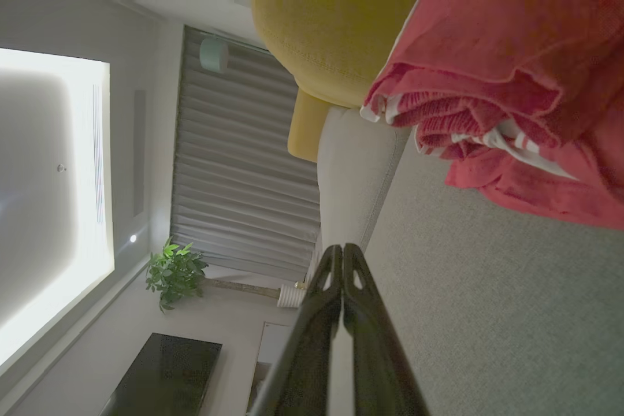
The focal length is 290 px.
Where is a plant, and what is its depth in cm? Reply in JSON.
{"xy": [174, 266], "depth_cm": 345.6}
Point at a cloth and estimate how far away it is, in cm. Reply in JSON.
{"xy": [561, 68], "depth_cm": 9.4}
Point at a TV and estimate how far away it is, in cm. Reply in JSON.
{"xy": [161, 389], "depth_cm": 247.5}
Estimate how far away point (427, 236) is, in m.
0.271
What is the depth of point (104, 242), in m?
3.168
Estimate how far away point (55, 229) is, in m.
2.558
